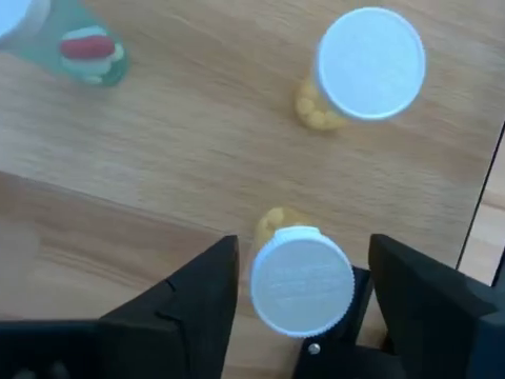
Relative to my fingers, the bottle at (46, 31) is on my left.
